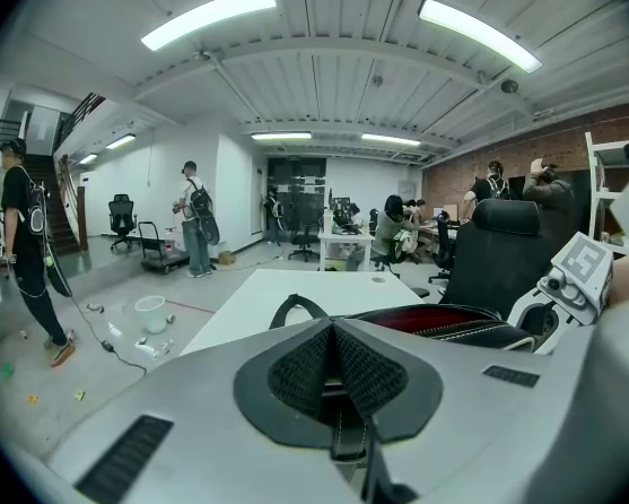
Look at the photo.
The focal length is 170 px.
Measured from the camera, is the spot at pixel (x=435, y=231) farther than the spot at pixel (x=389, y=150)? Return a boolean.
false
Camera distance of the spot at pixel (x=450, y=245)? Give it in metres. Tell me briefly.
Close to 1.96 metres.
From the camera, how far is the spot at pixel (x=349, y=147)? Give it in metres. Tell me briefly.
It's 4.00 metres away.
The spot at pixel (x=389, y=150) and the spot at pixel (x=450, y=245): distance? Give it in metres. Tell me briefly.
About 2.94 metres, straight-line.
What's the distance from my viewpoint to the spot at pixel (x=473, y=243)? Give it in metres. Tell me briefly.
Looks like 0.70 metres.
